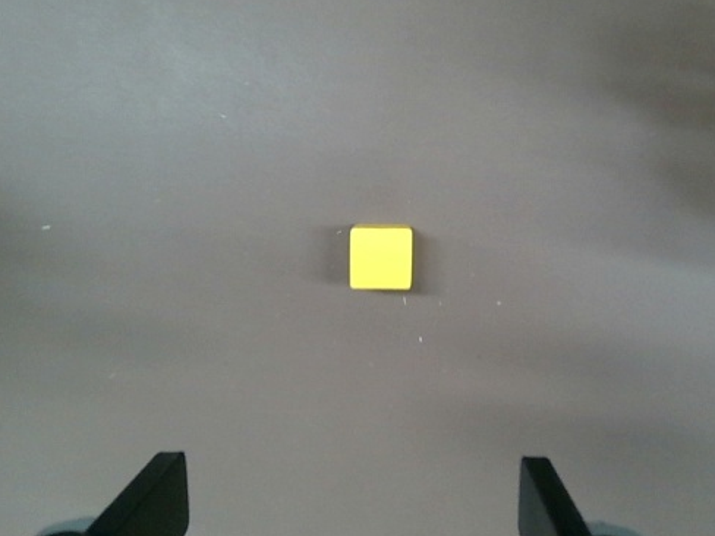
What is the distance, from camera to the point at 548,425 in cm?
51.5

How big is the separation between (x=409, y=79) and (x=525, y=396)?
30.2 centimetres

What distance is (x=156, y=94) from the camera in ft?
1.648

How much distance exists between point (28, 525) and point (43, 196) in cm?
32.1

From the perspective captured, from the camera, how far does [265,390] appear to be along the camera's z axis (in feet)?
1.750

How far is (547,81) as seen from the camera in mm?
471

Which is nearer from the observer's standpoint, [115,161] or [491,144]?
[491,144]

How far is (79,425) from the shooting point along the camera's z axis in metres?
0.554

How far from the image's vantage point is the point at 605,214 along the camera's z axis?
0.483m

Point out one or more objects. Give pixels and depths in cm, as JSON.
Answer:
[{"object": "small yellow cube", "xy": [381, 257], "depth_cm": 46.0}]

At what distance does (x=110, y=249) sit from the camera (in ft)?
1.727

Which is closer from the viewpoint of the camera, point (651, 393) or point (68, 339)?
point (651, 393)

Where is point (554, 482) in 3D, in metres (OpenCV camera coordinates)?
(0.045, 0.049, 0.127)

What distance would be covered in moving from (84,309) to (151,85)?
21.2cm

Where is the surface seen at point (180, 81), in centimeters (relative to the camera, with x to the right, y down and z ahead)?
(-15.2, -16.2, 49.9)

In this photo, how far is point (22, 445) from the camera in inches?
22.12

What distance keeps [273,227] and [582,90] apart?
0.293 m
